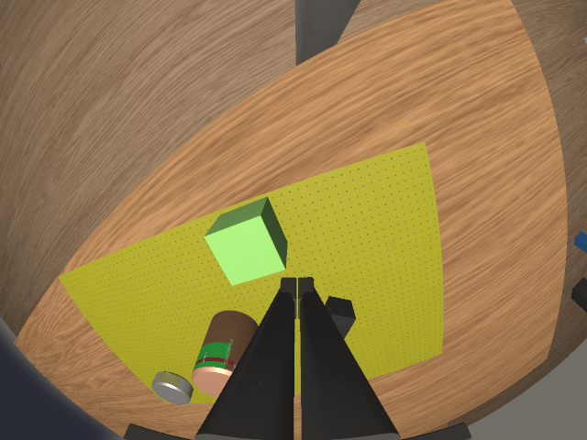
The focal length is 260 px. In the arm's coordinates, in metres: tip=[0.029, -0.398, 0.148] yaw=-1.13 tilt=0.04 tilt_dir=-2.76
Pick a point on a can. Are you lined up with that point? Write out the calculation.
Can: pixel (222, 350)
Where the gripper would land: (297, 192)
Gap right in the image ≈ -0.089 m
Gap up in the image ≈ -0.167 m
Image right, in the arm's axes = (cos(yaw), sin(yaw)) = (cos(-1.13), sin(-1.13)) = (0.427, -0.904)
Image up, in the arm's axes = (-sin(yaw), cos(yaw)) = (0.904, 0.427)
Move = gap right · image right + gap up · image up = -0.089 · (0.427, -0.904) + (-0.167) · (0.904, 0.427) = (-0.189, 0.009) m
Target = tip + move = (0.029, -0.398) + (-0.189, 0.009) = (-0.160, -0.389) m
Distance to move = √((-0.189)² + 0.009²) = 0.189 m
Lined up (within 0.02 m)? 0.189 ≥ 0.02, so no
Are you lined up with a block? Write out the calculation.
Block: pixel (249, 242)
Where the gripper would land: (297, 192)
Gap right in the image ≈ -0.045 m
Gap up in the image ≈ -0.031 m
Image right, in the arm's axes = (cos(yaw), sin(yaw)) = (cos(-1.13), sin(-1.13)) = (0.427, -0.904)
Image up, in the arm's axes = (-sin(yaw), cos(yaw)) = (0.904, 0.427)
Move = gap right · image right + gap up · image up = -0.045 · (0.427, -0.904) + (-0.031) · (0.904, 0.427) = (-0.047, 0.027) m
Target = tip + move = (0.029, -0.398) + (-0.047, 0.027) = (-0.018, -0.371) m
Distance to move = √((-0.047)² + 0.027²) = 0.054 m
Lined up (within 0.02 m)? 0.054 ≥ 0.02, so no
